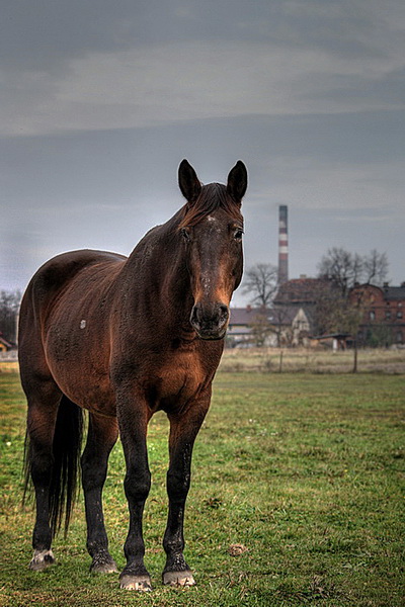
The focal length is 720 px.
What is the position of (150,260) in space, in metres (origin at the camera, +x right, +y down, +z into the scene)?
(-0.36, -0.30, 4.99)

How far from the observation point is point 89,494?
236 inches

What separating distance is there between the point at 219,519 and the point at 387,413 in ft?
37.0

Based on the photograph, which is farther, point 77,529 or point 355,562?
point 77,529

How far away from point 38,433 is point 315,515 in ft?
10.1

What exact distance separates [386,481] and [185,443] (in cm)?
519

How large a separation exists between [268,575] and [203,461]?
541 centimetres

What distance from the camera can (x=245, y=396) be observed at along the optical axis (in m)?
22.3

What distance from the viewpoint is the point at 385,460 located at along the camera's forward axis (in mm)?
10859

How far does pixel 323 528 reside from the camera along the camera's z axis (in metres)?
6.93

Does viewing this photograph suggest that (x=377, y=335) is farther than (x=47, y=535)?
Yes

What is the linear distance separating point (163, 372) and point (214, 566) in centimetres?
183

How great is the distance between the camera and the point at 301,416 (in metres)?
16.9

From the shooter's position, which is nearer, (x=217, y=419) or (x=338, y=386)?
(x=217, y=419)

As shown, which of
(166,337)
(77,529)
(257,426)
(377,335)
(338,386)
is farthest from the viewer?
(377,335)

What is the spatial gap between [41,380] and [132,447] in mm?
1872

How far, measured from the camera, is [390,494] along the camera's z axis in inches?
337

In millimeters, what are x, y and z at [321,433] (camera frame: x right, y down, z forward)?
(2297, 2512, 13945)

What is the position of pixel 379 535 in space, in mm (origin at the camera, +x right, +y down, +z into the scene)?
(1630, 2144, 6664)

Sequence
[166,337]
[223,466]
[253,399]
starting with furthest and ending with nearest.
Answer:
[253,399] → [223,466] → [166,337]

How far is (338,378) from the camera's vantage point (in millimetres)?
29953

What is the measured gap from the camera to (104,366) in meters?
5.27

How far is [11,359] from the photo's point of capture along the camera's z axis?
1558 inches
